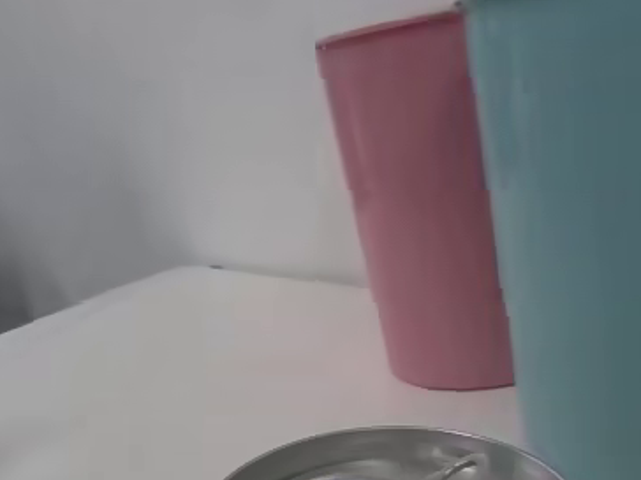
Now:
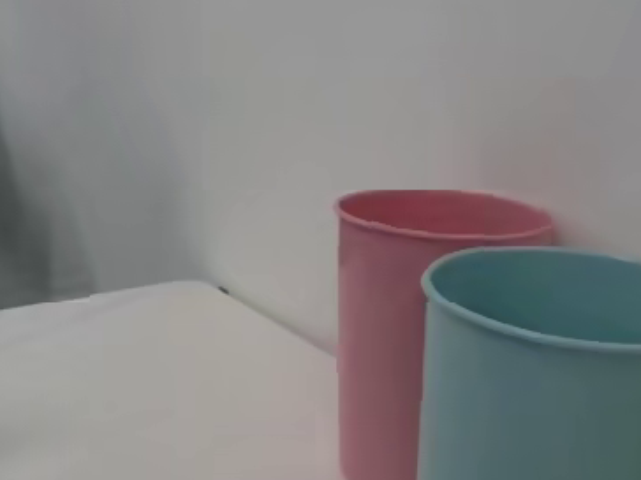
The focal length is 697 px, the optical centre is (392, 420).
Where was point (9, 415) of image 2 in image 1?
[16, 426]
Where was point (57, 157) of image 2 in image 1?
[12, 202]
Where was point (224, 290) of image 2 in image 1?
[216, 267]
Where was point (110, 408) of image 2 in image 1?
[123, 391]
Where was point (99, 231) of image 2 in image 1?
[73, 261]
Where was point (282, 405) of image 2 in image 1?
[309, 340]
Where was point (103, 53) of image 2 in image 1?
[25, 67]
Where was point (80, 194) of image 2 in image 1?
[44, 231]
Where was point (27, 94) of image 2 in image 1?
out of view
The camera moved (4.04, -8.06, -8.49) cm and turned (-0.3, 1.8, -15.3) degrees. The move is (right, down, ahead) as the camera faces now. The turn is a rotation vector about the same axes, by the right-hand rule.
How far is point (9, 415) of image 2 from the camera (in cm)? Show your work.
Same point in image 1: (16, 426)
Lens distortion: small
Corrected for the turn = (16, 426) rotated by (0.3, -1.8, 15.3) degrees = (0, 318)
Parallax in y = 318 - 415 = -97 px
Pixels from centre = 318 - 420 = -102 px
Depth = (focal length · move down - pixels from centre · move ahead) / parallax = (697 · (-8.06) - (-102) · (-8.49)) / (-97) = (-5617.82 - 865.98) / (-97) = -6483.8 / (-97) = 66.8 cm
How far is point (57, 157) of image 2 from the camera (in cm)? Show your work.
Same point in image 1: (12, 202)
Lens distortion: too large to triangulate
Depth ≈ 137.8 cm
